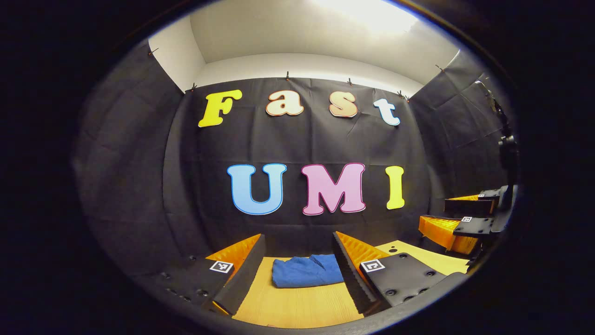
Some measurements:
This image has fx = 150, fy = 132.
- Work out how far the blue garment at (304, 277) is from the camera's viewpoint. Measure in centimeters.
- Around 48.6cm
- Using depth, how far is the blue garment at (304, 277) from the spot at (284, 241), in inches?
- Around 11.8in
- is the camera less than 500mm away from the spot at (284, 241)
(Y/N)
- N
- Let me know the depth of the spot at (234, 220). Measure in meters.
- Around 0.761m
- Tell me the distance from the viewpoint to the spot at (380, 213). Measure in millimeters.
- Around 776mm
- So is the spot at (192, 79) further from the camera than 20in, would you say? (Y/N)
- Y
